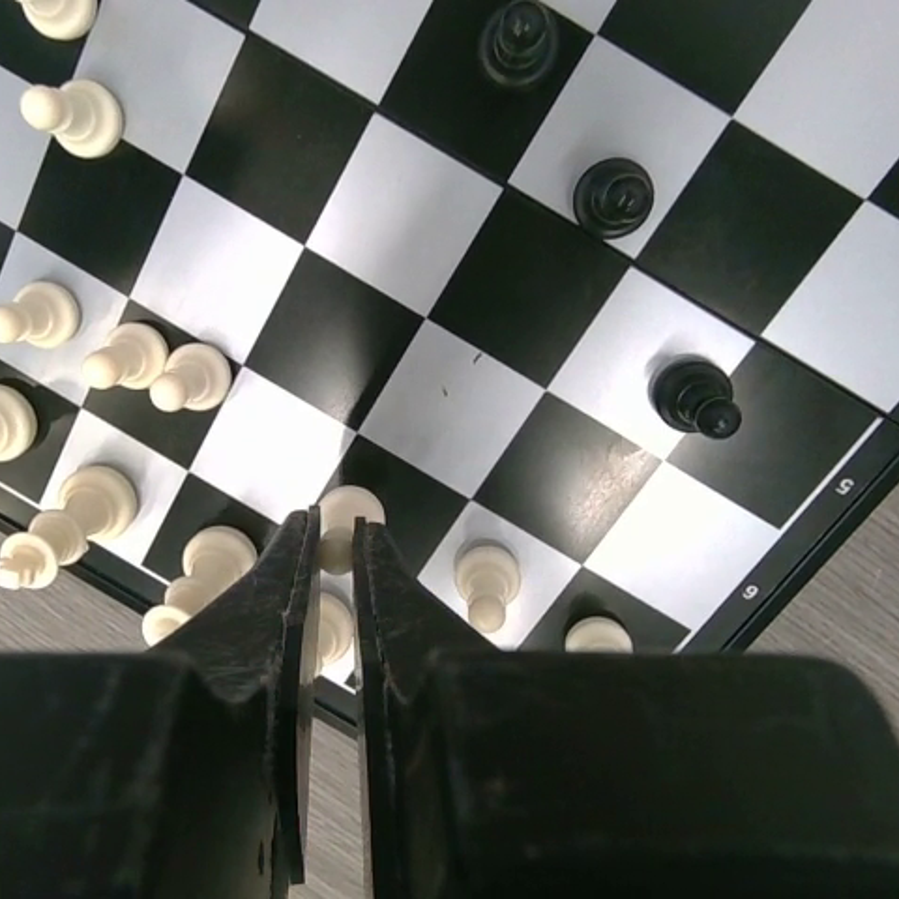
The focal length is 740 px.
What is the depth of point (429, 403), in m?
0.168
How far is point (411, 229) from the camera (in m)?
0.157
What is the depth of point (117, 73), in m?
0.158
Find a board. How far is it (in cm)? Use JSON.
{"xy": [323, 205], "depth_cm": 15.9}
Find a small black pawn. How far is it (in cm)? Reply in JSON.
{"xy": [615, 191], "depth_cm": 14.1}
